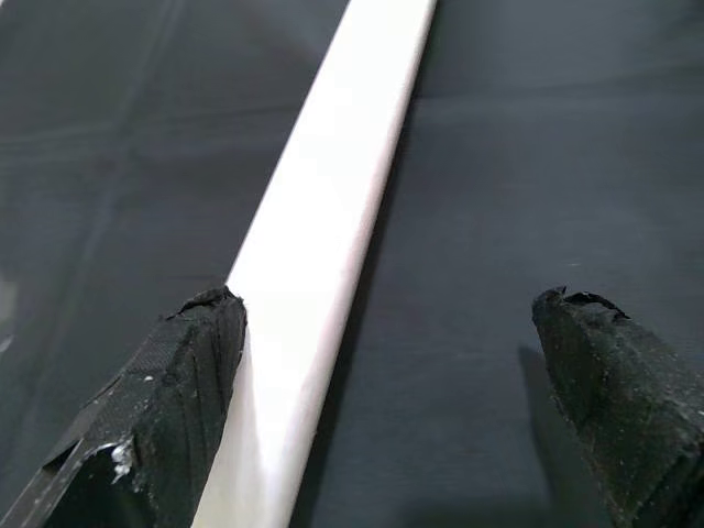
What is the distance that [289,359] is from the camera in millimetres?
103

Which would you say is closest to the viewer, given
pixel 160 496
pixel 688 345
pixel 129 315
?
pixel 160 496

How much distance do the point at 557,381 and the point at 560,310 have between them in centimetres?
1.4

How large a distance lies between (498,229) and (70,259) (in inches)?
5.81

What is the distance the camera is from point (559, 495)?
0.314 ft

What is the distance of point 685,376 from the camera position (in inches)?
2.57

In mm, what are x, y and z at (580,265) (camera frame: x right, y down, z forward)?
(60, 2, 117)

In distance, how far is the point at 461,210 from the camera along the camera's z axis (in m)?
0.13

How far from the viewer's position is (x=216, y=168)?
16.1 centimetres

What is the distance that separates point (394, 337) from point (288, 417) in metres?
0.04

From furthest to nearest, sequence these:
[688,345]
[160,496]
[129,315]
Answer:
[129,315] → [688,345] → [160,496]

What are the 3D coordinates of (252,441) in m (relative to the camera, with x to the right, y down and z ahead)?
(-0.022, 0.040, 0.097)

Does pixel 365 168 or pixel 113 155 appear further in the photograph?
pixel 113 155

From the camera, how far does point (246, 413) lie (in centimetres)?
9.9

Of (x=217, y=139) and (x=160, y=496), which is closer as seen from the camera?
(x=160, y=496)

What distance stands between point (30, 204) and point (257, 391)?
0.461ft

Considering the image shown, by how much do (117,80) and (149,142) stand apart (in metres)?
0.04

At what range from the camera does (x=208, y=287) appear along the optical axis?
14.1 centimetres

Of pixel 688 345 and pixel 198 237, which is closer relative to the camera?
pixel 688 345

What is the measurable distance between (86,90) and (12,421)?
0.14 meters

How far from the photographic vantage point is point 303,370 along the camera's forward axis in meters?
0.10

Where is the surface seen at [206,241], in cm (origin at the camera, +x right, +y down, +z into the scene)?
(-4.9, -0.6, 14.9)

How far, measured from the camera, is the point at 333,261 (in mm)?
111
